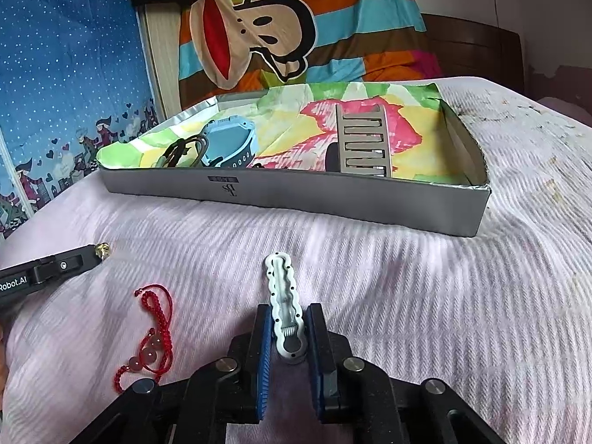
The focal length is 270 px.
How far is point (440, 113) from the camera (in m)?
0.25
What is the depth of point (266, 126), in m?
0.31
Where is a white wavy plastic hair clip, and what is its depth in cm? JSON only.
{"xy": [288, 327], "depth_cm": 10.7}
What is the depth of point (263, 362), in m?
0.08
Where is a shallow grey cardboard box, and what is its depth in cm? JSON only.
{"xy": [442, 208], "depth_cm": 12.5}
